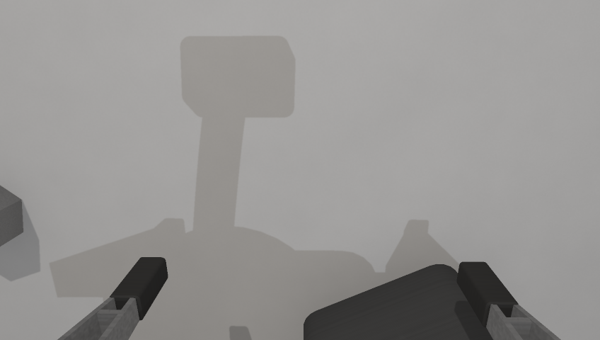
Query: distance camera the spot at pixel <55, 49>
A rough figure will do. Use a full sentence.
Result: Measured from the camera, the spot at pixel <55, 49> is 0.16 meters away.
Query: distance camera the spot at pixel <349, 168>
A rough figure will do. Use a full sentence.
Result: Measured from the camera, the spot at pixel <349, 168> is 0.18 meters away.
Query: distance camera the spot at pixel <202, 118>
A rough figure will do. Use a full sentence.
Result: Measured from the camera, the spot at pixel <202, 118> is 0.17 meters away.
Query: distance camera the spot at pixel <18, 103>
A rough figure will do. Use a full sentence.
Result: Measured from the camera, the spot at pixel <18, 103> is 0.17 meters away.
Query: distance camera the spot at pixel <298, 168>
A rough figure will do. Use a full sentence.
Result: Measured from the camera, the spot at pixel <298, 168> is 0.18 meters away.
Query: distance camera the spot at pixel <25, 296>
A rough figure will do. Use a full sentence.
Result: Measured from the camera, the spot at pixel <25, 296> is 0.20 meters away.
